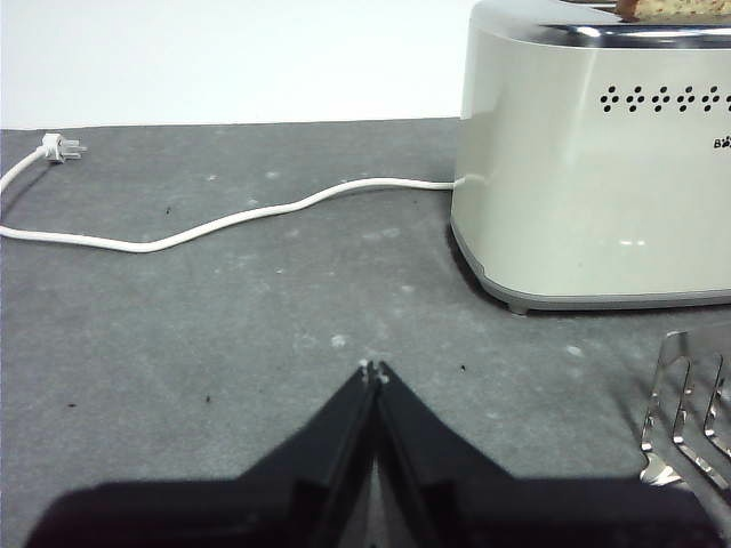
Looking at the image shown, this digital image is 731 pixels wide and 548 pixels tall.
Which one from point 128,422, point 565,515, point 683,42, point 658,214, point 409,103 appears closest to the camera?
point 565,515

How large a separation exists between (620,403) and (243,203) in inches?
14.40

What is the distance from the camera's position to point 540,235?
0.310 metres

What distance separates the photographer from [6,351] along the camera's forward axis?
32.2 cm

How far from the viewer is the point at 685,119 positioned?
0.882 ft

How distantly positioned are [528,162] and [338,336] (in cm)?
15.5

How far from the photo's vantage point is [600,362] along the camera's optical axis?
0.313 meters

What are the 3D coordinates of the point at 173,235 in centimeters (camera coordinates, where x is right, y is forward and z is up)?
(-17.3, 44.7, 3.3)

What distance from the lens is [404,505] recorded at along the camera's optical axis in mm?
86

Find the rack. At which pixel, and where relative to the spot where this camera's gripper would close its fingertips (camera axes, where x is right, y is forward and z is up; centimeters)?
(689, 411), offset (17.0, 14.8, -4.7)

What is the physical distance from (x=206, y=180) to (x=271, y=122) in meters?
0.211

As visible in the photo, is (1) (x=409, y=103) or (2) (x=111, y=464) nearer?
(2) (x=111, y=464)

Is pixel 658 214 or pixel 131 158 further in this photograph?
pixel 131 158

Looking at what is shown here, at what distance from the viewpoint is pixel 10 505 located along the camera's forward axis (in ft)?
0.767

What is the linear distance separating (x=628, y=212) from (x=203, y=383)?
262 millimetres

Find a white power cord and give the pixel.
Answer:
(217, 223)

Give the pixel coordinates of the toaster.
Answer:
[594, 160]

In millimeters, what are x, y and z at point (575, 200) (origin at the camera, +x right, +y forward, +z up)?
(114, 294, 42)

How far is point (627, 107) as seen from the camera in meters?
0.265

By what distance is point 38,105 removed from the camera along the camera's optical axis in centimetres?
67.7
